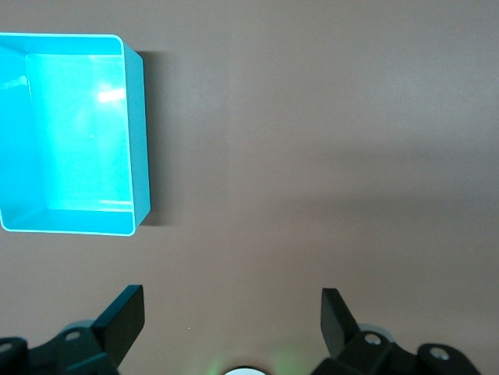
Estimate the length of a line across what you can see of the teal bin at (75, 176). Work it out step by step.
Actual size ≈ 32.6 cm
Edge pixels: (75, 34), (75, 233)
Size in the image = 233 - 34 = 199 px
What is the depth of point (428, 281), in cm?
63.2
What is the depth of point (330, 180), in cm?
59.0
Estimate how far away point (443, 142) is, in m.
0.566
